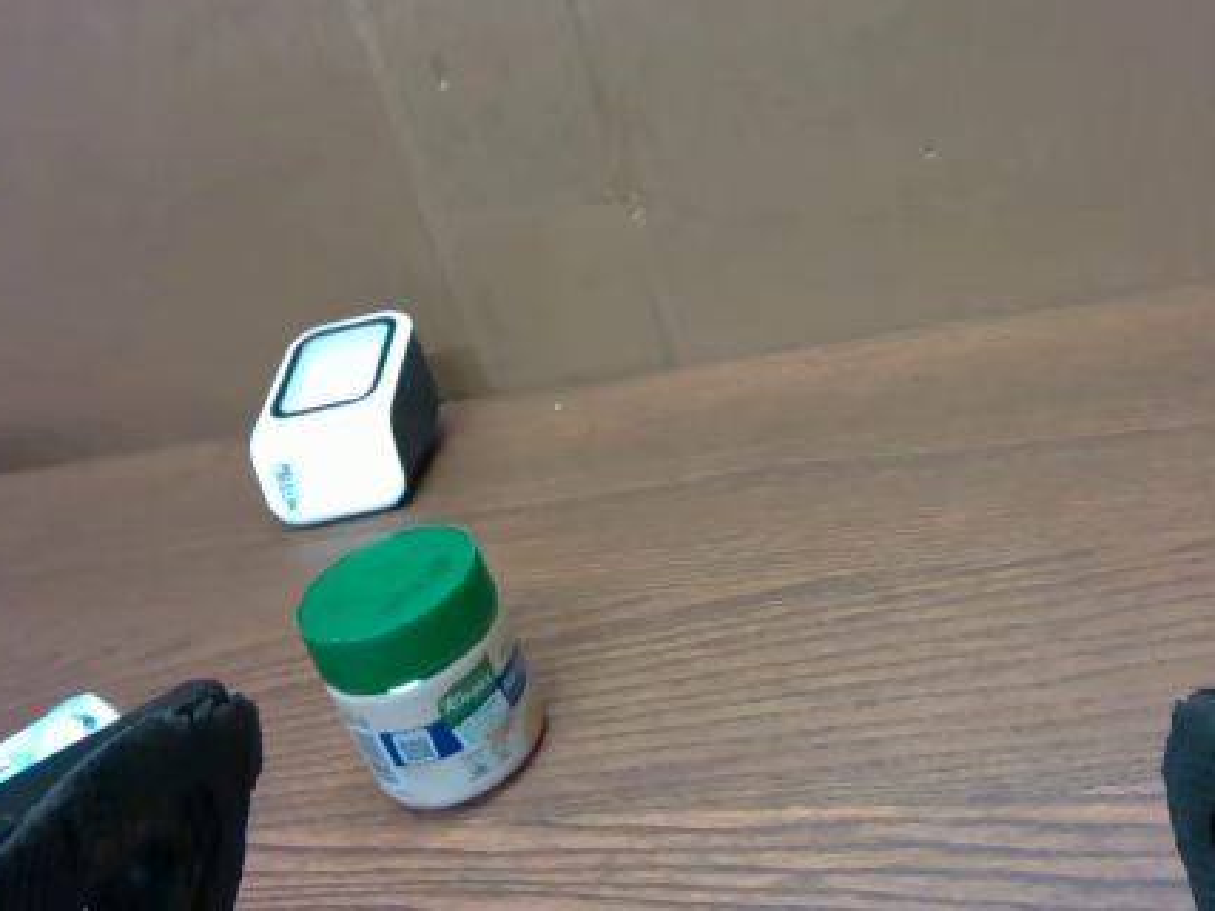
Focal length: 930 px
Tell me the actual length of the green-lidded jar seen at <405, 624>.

about 0.100 m

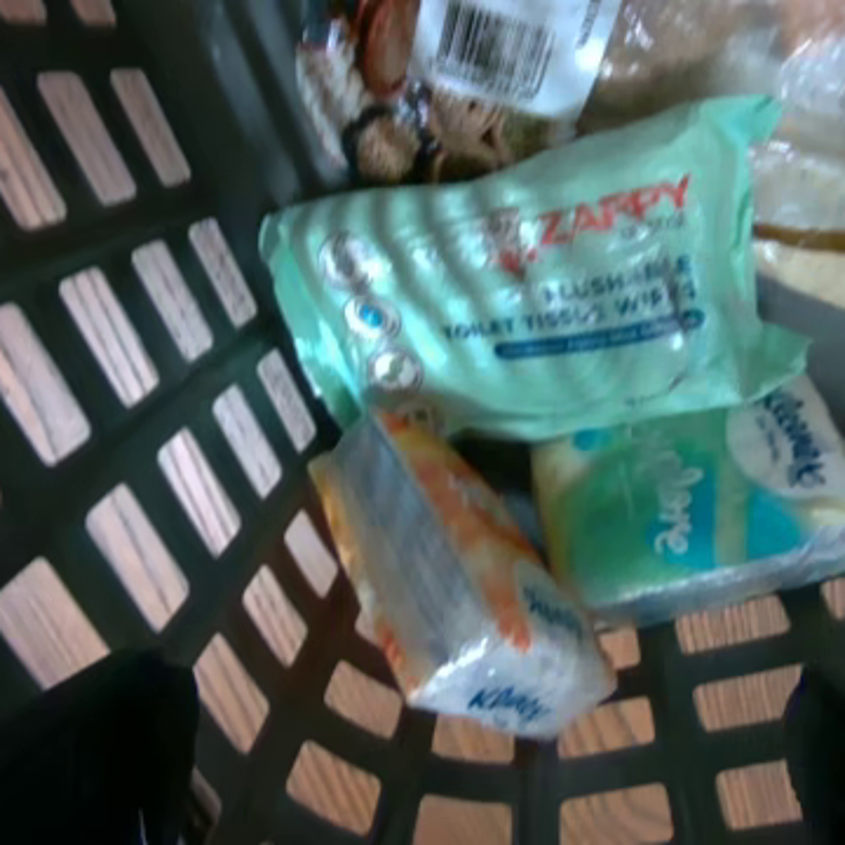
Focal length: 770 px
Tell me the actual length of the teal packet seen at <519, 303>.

about 0.112 m

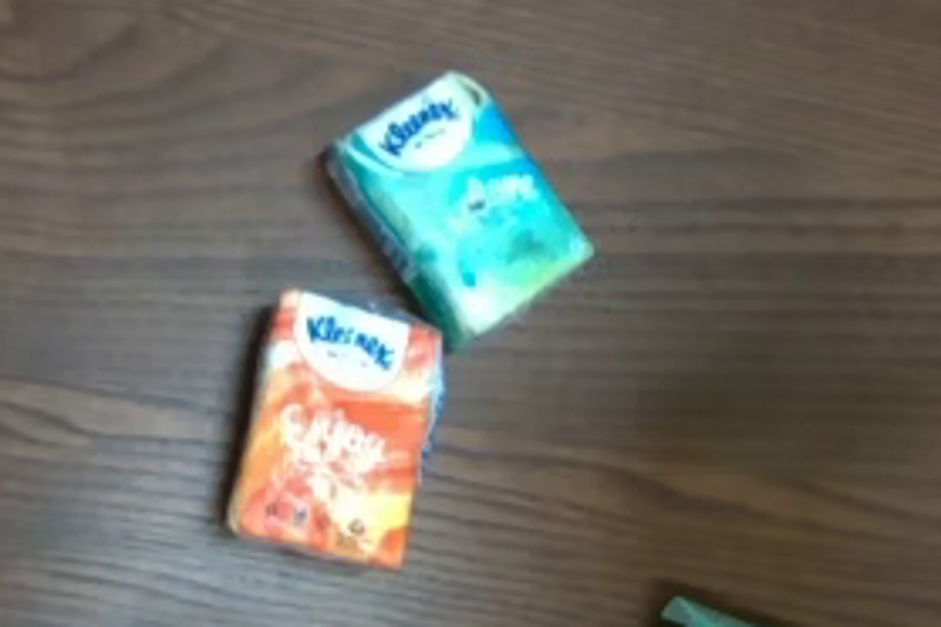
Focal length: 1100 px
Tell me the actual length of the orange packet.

about 0.071 m

